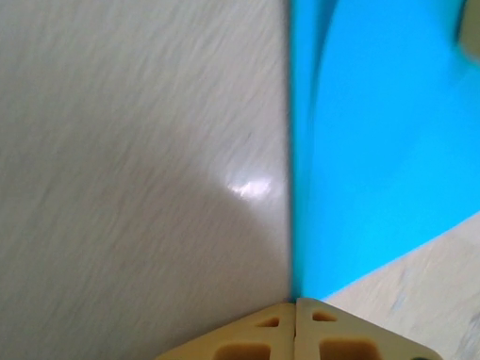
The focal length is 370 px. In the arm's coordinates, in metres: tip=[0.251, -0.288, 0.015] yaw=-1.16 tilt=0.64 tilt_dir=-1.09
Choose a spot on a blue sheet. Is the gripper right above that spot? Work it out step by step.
Blue sheet: at (403, 125)
Spot straight below the gripper: (292, 316)
Gap right in the picture: about 0.033 m
Gap up in the picture: about 0.045 m
Picture right, in the arm's axes = (cos(yaw), sin(yaw)) = (cos(-1.16), sin(-1.16)) = (0.399, -0.917)
Picture up, in the arm's axes = (-sin(yaw), cos(yaw)) = (0.917, 0.399)
Move = gap right * picture right + gap up * picture up = 0.033 * (0.399, -0.917) + 0.045 * (0.917, 0.399) = (0.054, -0.012) m
Goal = tip + move = (0.251, -0.288) + (0.054, -0.012) = (0.305, -0.300) m
Distance to move = sqrt(0.054^2 + (-0.012)^2) = 0.055 m
Lined up (within 0.02 m)? 0.055 >= 0.02, so no
